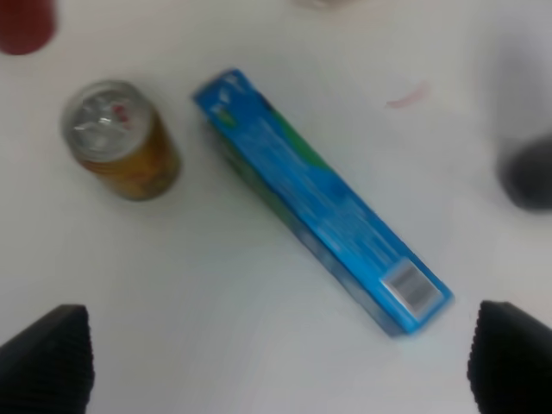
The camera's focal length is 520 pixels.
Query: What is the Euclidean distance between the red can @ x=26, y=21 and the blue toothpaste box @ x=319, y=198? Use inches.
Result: Roughly 11.3 inches in a straight line.
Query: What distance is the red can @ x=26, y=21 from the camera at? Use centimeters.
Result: Roughly 43.2 centimeters.
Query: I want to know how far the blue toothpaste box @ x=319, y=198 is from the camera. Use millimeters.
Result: Its depth is about 366 millimeters.
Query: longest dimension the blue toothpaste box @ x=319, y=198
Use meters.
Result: Probably 0.228 meters.
